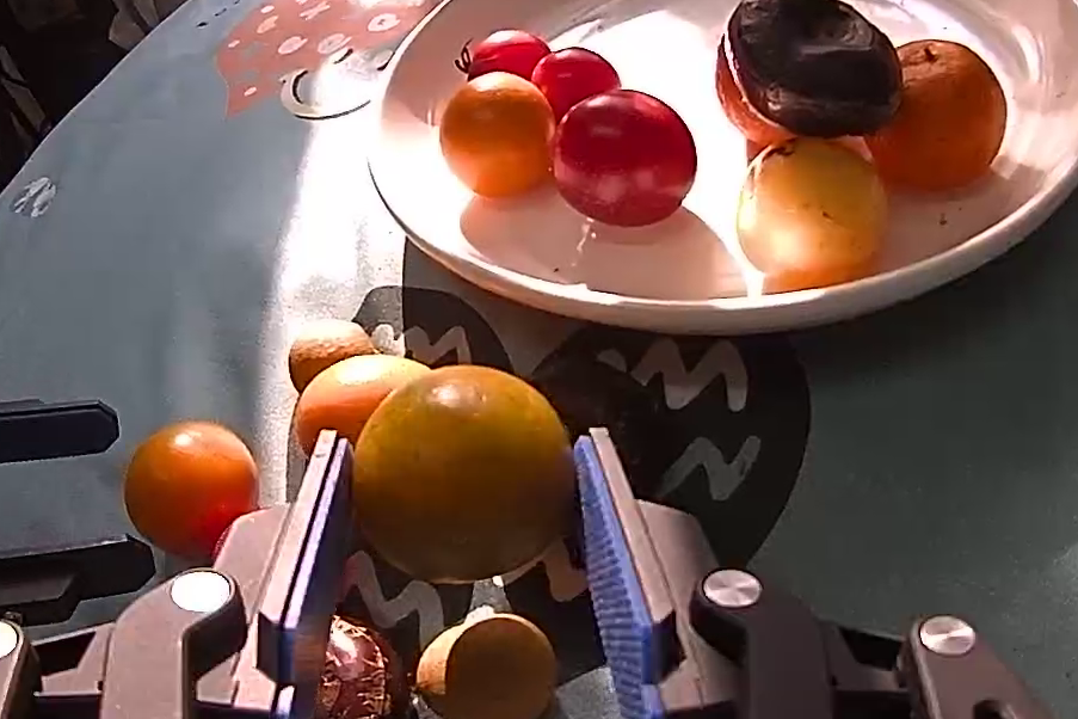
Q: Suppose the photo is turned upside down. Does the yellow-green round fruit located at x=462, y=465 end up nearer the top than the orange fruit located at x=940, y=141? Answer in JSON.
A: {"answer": "yes"}
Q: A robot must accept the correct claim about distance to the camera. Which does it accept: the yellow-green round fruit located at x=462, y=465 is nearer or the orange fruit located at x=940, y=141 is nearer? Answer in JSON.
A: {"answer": "the yellow-green round fruit is nearer"}
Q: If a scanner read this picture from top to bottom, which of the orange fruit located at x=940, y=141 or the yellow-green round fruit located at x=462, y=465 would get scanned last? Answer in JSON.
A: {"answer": "the yellow-green round fruit"}
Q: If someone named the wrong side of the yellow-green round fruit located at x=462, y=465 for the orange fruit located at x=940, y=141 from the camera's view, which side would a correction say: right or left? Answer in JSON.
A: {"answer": "right"}
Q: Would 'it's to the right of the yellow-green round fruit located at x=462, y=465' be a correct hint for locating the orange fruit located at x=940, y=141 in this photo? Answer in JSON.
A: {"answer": "yes"}
